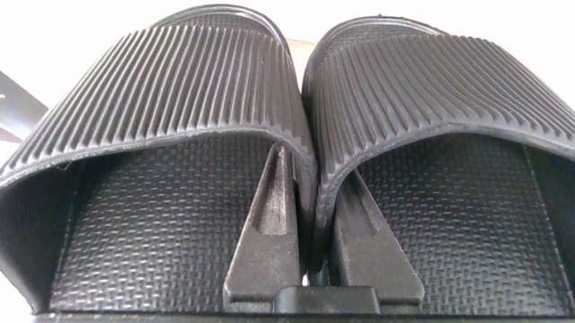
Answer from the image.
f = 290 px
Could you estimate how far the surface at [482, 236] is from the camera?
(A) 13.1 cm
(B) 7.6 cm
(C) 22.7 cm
A

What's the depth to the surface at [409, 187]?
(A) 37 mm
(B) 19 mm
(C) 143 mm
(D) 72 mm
C

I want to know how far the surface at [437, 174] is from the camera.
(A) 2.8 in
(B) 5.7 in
B

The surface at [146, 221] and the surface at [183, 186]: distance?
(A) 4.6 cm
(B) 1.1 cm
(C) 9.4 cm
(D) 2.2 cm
D

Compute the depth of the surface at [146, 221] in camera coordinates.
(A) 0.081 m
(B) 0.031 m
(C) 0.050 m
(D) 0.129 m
D

